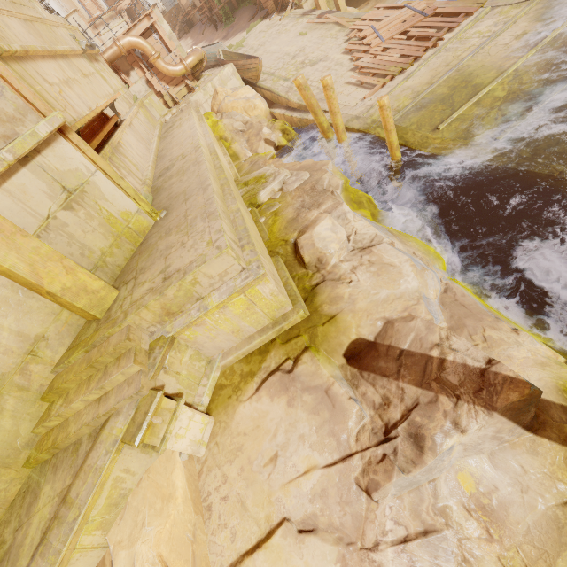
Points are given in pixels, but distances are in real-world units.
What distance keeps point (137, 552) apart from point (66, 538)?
2.25 feet

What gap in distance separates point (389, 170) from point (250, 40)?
16.7 m

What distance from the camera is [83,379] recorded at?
3.72 m

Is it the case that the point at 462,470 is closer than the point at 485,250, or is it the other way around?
the point at 462,470

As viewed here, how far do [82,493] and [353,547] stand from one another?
2.73m

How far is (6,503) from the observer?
338cm

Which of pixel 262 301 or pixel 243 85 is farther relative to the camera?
pixel 243 85

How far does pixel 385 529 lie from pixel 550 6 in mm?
13430

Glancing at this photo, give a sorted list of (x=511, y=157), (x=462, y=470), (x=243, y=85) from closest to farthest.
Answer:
(x=462, y=470), (x=511, y=157), (x=243, y=85)

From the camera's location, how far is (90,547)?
2.84 meters

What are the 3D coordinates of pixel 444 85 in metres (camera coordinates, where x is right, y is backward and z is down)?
(4.77, -8.41, -5.87)

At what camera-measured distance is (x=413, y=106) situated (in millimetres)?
8547

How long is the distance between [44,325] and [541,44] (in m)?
12.5

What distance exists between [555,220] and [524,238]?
0.63 meters

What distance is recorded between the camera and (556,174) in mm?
5168

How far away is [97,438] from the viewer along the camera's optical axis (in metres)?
3.26

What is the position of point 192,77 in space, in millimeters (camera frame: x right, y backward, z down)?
(-4875, -15219, -11057)

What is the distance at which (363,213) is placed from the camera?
255 inches

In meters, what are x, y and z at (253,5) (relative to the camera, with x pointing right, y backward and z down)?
(-2.26, -21.55, -21.11)

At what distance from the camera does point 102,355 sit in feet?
11.7

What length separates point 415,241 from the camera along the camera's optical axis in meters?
5.28

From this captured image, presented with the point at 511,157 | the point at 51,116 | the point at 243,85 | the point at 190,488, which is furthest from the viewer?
the point at 243,85
